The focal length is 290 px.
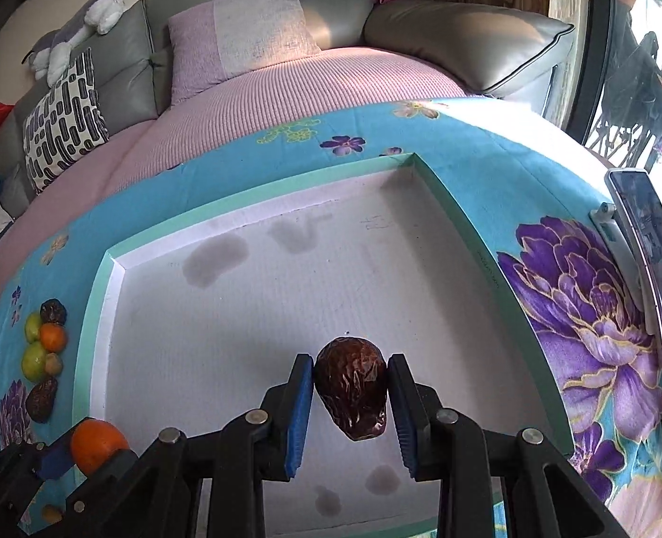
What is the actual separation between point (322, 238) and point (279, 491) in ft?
0.55

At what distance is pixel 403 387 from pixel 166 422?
6.04 inches

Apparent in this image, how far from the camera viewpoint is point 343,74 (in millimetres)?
434

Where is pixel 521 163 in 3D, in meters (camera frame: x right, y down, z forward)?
(0.190, -0.111, 0.233)

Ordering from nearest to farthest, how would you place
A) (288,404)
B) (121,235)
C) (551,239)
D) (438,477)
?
(438,477) → (288,404) → (551,239) → (121,235)

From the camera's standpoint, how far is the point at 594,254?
0.16 m

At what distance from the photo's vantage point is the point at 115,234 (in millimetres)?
285

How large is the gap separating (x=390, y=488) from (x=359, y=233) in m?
0.17

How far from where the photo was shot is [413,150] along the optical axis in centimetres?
26.6

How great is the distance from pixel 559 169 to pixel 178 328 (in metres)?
0.38

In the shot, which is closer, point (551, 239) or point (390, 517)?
point (390, 517)

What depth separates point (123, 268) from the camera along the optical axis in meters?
0.23

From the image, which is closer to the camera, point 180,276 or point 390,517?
point 390,517

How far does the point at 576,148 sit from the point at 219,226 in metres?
0.42

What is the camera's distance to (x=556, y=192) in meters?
0.20

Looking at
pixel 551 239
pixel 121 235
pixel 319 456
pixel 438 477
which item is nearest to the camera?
pixel 438 477

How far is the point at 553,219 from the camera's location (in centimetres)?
18.3

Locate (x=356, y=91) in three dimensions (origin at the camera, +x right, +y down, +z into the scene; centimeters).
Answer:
(3.6, -28.6, 40.2)

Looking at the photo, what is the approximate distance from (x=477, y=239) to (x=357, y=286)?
8.0 centimetres

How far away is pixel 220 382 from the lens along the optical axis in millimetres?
158

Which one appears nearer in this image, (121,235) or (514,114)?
(121,235)

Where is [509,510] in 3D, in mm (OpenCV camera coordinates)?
(47, 64, 46)

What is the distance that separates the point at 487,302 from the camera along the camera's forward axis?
0.15 metres
